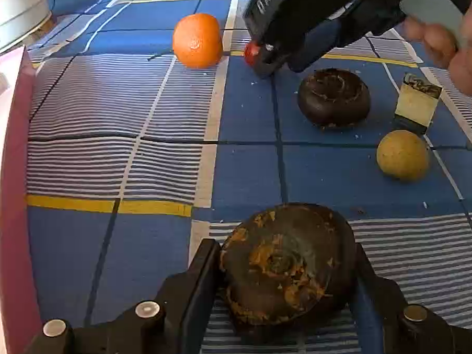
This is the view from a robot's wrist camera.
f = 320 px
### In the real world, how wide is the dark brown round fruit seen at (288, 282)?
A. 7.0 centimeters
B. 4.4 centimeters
B.

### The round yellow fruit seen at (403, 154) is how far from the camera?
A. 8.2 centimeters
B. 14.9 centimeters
B.

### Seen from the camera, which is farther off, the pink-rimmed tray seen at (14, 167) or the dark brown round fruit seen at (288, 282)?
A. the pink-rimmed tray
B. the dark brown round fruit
A.

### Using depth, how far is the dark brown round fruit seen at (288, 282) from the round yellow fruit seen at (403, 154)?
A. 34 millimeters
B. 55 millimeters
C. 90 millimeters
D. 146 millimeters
C.

